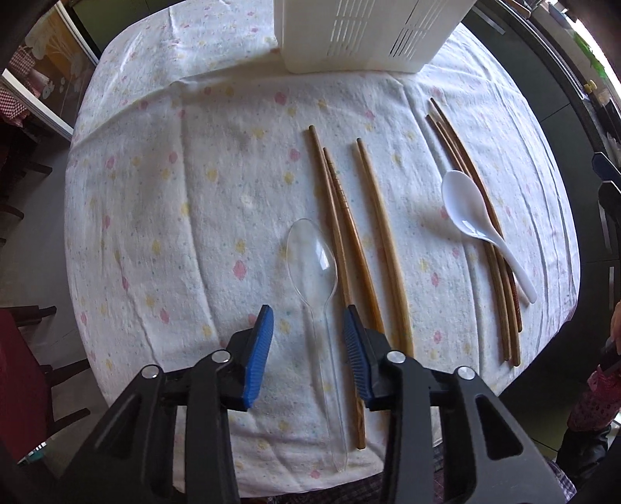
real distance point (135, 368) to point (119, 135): 7.1 inches.
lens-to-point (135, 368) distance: 4.7 inches.
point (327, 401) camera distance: 5.1 inches.
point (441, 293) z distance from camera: 5.7 inches.
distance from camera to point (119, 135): 5.2 inches.
